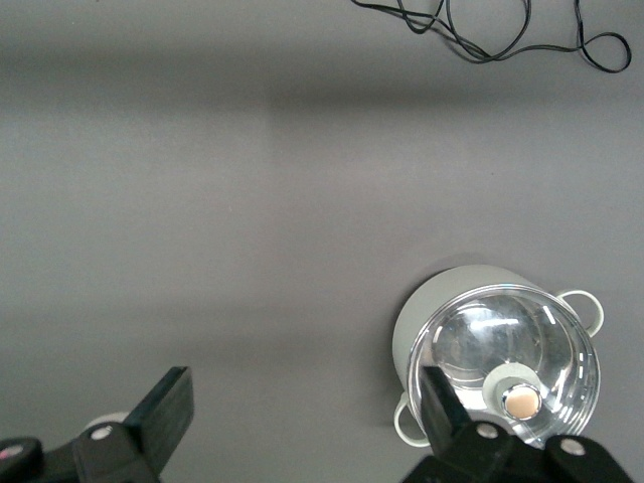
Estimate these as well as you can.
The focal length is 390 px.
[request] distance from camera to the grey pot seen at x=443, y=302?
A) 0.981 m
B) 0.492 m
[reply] B
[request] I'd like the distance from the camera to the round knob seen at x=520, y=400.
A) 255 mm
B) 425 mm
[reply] B
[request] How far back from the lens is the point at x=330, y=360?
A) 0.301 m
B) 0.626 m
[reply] B
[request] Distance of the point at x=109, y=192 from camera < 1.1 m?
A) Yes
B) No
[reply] A
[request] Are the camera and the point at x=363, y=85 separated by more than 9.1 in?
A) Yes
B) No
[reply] A
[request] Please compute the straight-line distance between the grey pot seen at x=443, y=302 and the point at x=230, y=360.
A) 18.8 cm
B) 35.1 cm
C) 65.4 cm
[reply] B
